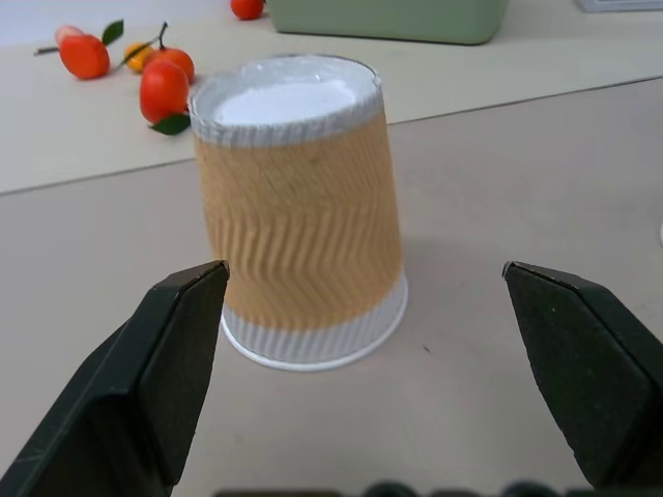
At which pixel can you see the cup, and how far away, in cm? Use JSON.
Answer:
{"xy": [298, 212], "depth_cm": 12.9}

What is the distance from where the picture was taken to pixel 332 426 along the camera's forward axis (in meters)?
0.134

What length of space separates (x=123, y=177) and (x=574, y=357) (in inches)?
11.06

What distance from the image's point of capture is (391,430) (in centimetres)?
13.2

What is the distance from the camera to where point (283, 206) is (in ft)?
0.419

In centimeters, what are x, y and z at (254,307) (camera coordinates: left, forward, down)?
(2.8, 15.0, 2.0)

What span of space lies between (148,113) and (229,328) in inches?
8.65

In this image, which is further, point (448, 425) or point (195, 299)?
point (448, 425)

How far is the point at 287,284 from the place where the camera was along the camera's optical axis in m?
0.141

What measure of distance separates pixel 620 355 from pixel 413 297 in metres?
0.112

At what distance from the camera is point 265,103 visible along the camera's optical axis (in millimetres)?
130

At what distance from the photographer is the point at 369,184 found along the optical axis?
13.5 centimetres

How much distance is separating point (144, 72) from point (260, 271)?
243mm

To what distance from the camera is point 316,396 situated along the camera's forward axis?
142 millimetres

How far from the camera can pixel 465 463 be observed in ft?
0.395

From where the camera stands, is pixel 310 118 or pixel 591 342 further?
pixel 310 118

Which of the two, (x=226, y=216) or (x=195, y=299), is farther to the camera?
(x=226, y=216)

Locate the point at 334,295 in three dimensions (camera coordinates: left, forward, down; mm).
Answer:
(-1, 146, 16)
